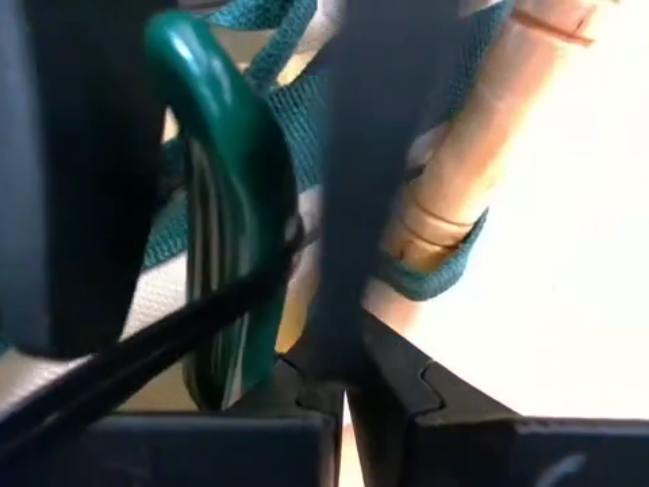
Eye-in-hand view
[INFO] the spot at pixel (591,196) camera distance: 25.7 centimetres
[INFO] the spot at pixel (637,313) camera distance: 20.5 centimetres
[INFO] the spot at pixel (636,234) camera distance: 23.5 centimetres
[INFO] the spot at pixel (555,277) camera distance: 22.3 centimetres
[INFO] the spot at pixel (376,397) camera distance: 7.5 centimetres
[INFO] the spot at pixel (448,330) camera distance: 20.9 centimetres
